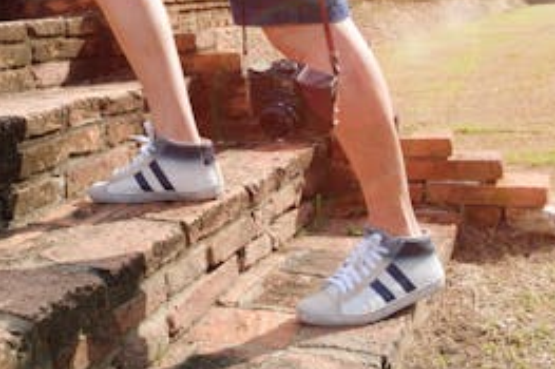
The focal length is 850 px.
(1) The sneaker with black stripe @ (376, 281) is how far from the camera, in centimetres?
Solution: approximately 150.0 centimetres
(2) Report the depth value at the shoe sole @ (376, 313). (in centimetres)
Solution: approximately 149.0 centimetres
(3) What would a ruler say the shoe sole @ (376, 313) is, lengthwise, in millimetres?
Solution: approximately 257 millimetres
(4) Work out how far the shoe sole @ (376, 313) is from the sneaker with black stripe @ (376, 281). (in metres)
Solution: approximately 0.055 metres
